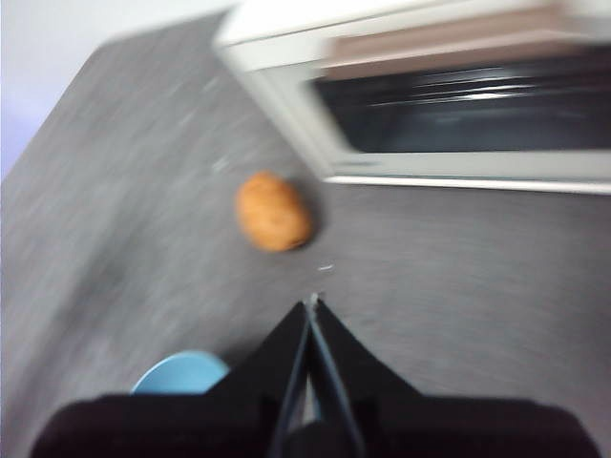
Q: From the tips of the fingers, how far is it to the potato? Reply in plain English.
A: Measured from the fingertips, the potato is 274 mm away.
